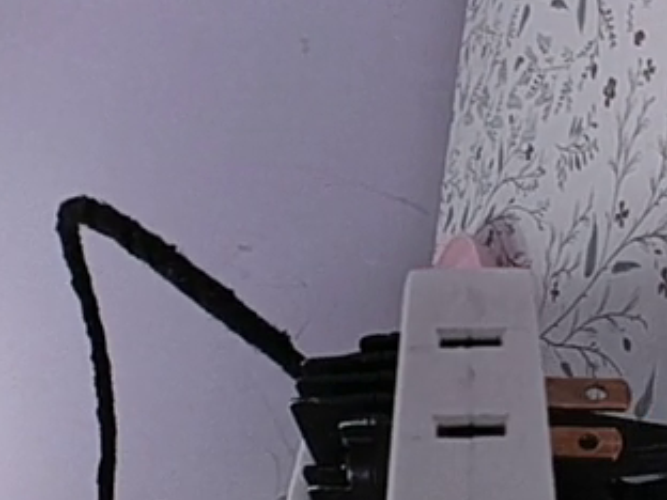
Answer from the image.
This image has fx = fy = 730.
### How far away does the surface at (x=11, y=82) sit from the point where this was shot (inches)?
31.2 inches

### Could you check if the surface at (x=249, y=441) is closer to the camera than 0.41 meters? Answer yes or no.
no

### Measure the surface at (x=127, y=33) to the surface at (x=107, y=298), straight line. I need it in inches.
11.9 inches

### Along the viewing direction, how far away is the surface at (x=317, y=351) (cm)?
80.7 centimeters

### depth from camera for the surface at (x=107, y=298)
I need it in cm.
78.3 centimeters

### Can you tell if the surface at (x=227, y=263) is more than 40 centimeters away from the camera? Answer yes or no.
yes

